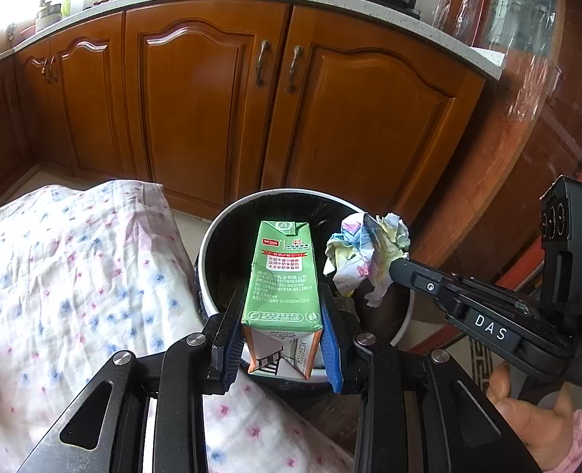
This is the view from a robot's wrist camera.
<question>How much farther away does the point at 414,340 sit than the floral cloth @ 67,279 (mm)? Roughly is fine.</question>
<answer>The point at 414,340 is 560 mm farther back.</answer>
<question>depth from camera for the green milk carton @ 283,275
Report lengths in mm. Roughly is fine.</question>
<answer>About 118 mm from the camera.</answer>
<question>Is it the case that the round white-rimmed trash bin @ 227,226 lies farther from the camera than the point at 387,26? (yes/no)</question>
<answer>no</answer>
